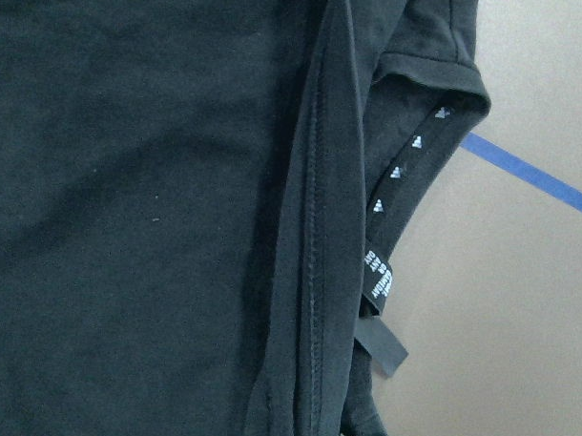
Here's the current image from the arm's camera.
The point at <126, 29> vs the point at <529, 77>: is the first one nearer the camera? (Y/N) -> Y
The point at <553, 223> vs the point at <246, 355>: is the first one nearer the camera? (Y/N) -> N
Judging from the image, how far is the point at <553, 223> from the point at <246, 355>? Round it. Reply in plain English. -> Straight line: 0.19 metres.
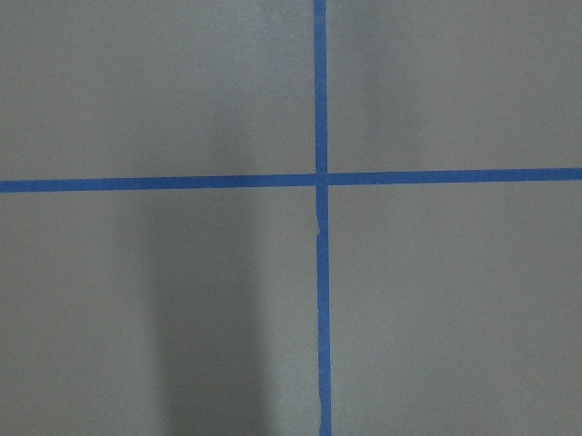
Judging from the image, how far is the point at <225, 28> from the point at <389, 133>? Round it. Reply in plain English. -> Straight line: 0.16 metres.
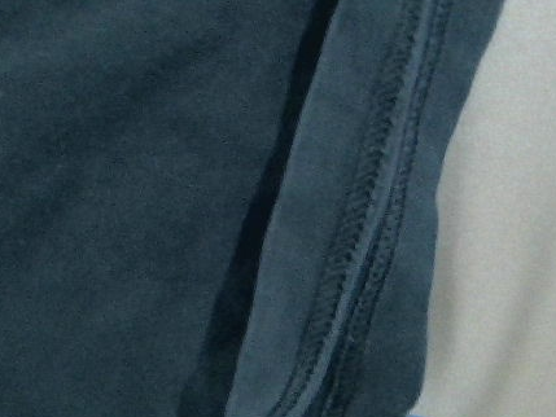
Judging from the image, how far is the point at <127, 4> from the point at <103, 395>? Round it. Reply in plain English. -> Straight line: 0.10 metres.
